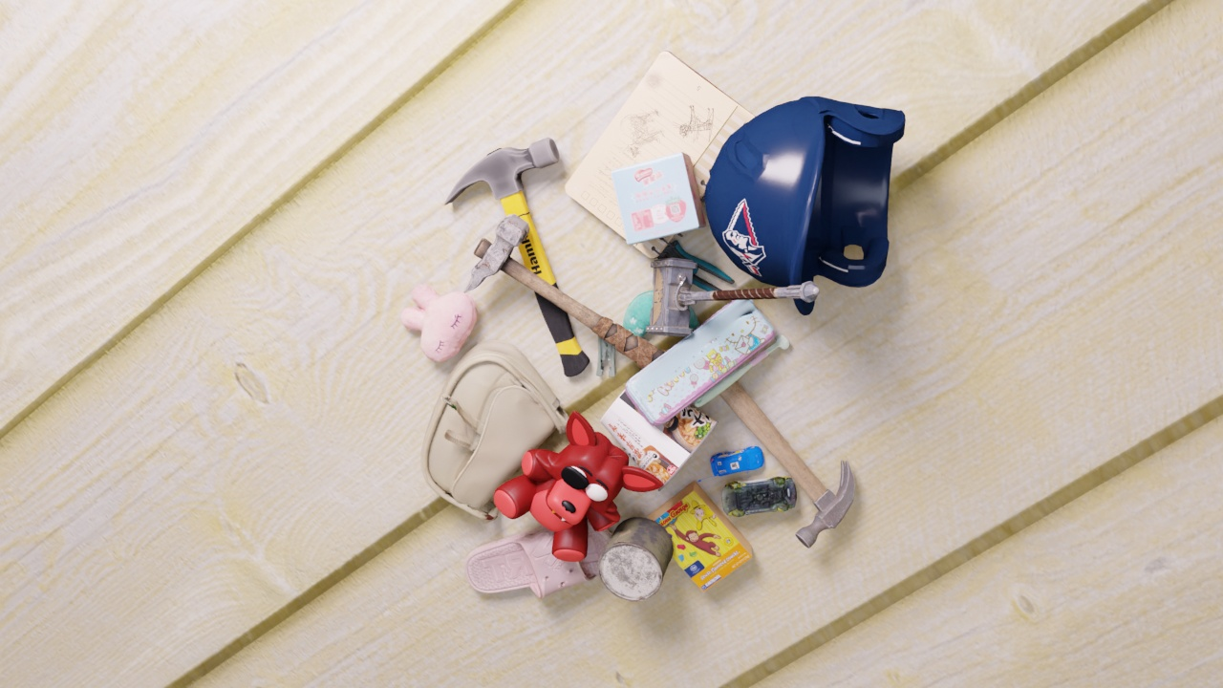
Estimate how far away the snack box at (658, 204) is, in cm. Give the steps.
Opposite edges: (619, 211), (700, 191)
Real span across the view ≈ 10.4 cm
Apparent span = sqrt((700 - 619)^2 + (211 - 191)^2) = 83 px
Focal length ≈ 880 px
Depth = focal length * real span / apparent span = 880 * 10.4 / 83 = 110.3 cm
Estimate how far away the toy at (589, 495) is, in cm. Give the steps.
Opposite edges: (628, 458), (551, 553)
Real span across the view ≈ 16.4 cm
Apparent span = sqrt((628 - 551)^2 + (553 - 458)^2) = 122 px
Depth = focal length * real span / apparent span = 880 * 16.4 / 122 = 118.3 cm
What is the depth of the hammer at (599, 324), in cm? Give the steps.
Opposite edges: (498, 225), (646, 366)
Real span across the view ≈ 27.2 cm
Apparent span = sqrt((646 - 498)^2 + (366 - 225)^2) = 204 px
Depth = focal length * real span / apparent span = 880 * 27.2 / 204 = 117.3 cm
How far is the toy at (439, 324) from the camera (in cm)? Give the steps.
Opposite edges: (431, 288), (431, 361)
Real span across the view ≈ 10.1 cm
Apparent span = 361 - 288 = 73 px
Depth = focal length * real span / apparent span = 880 * 10.1 / 73 = 121.8 cm
